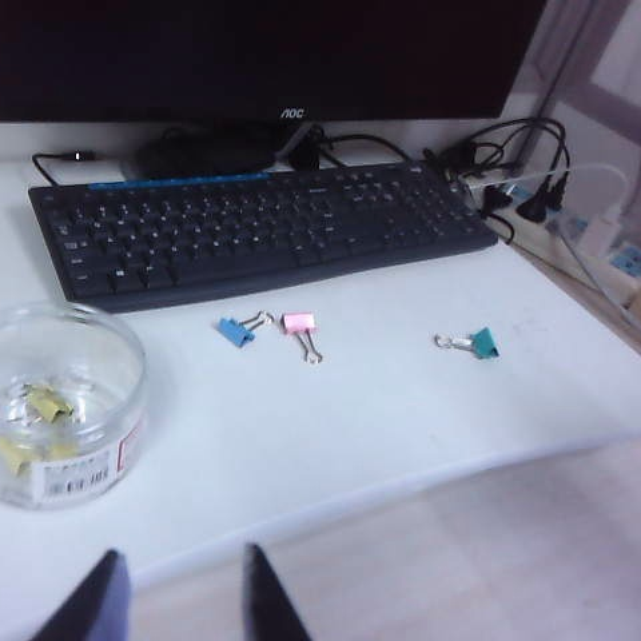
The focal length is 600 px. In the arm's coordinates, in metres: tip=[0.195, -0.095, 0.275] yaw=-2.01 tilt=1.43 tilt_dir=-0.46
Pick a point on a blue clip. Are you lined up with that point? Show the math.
Blue clip: pixel (239, 333)
Where the gripper would land, going straight down: below the picture
Offset right in the picture ≈ 0.035 m
Offset up in the picture ≈ 0.311 m
Picture right, in the arm's axes = (cos(yaw), sin(yaw)) = (cos(-2.01), sin(-2.01)) = (-0.425, -0.905)
Picture up, in the arm's axes = (-sin(yaw), cos(yaw)) = (0.905, -0.425)
Move = offset right × picture right + offset up × picture up = 0.035 × (-0.425, -0.905) + 0.311 × (0.905, -0.425) = (0.267, -0.164) m
New position = tip + move = (0.195, -0.095) + (0.267, -0.164) = (0.462, -0.259) m
Length of the move = √(0.267² + (-0.164)²) = 0.313 m
Lined up (within 0.02 m)? 0.313 ≥ 0.02, so no
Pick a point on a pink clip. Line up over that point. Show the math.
Pink clip: pixel (298, 321)
Where the gripper would land, going straight down: below the picture
Offset right in the picture ≈ 0.081 m
Offset up in the picture ≈ 0.332 m
Picture right, in the arm's axes = (cos(yaw), sin(yaw)) = (cos(-2.01), sin(-2.01)) = (-0.425, -0.905)
Picture up, in the arm's axes = (-sin(yaw), cos(yaw)) = (0.905, -0.425)
Move = offset right × picture right + offset up × picture up = 0.081 × (-0.425, -0.905) + 0.332 × (0.905, -0.425) = (0.266, -0.214) m
New position = tip + move = (0.195, -0.095) + (0.266, -0.214) = (0.461, -0.309) m
Length of the move = √(0.266² + (-0.214)²) = 0.341 m
Lined up already (within 0.02 m)? 0.341 ≥ 0.02, so no
